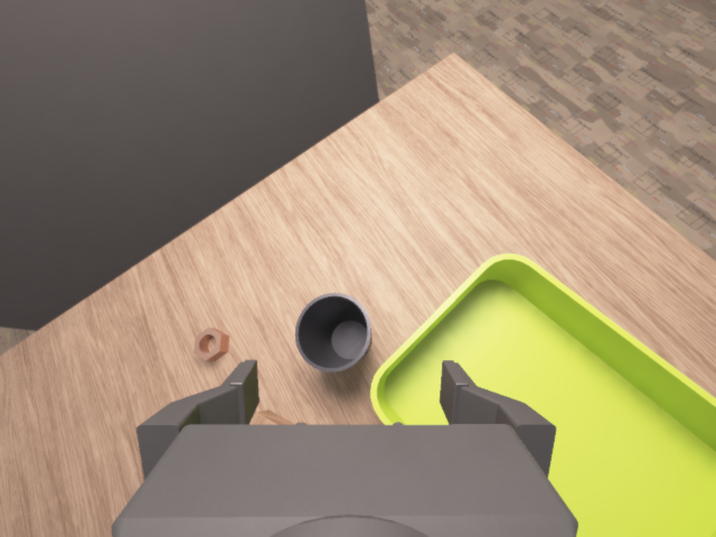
**is the camera less than 50cm away from the spot at pixel x=489, y=305
Reply YES or NO.**
YES.

**the depth at the bin @ x=580, y=383? A rough figure will do. Tell me briefly.**
In camera coordinates, the bin @ x=580, y=383 has a depth of 29cm.

**please estimate depth for the cup @ x=333, y=332
A rough figure will do. Tell me briefly.**
Looking through the camera, the cup @ x=333, y=332 is about 34cm away.

**Is the spot at pixel x=79, y=28 nearer to the camera than the spot at pixel x=465, y=266, or the other way round? Use a full sentence.**
Between the spot at pixel x=465, y=266 and the spot at pixel x=79, y=28, the one more in the foreground is the spot at pixel x=465, y=266.

**From the camera, how far is the nut @ x=205, y=342? A rough figure will do. Tell me briefly.**
The z-distance from the camera to the nut @ x=205, y=342 is 36cm.

**please estimate depth for the spot at pixel x=565, y=420
A rough figure will do. Use a full sentence.**
The spot at pixel x=565, y=420 appears at a camera distance of 28cm.

**Which is the more faraway one, the spot at pixel x=200, y=69 or the spot at pixel x=178, y=168? Use a full sentence.**
Between the spot at pixel x=178, y=168 and the spot at pixel x=200, y=69, the one that lies farther from the camera is the spot at pixel x=178, y=168.

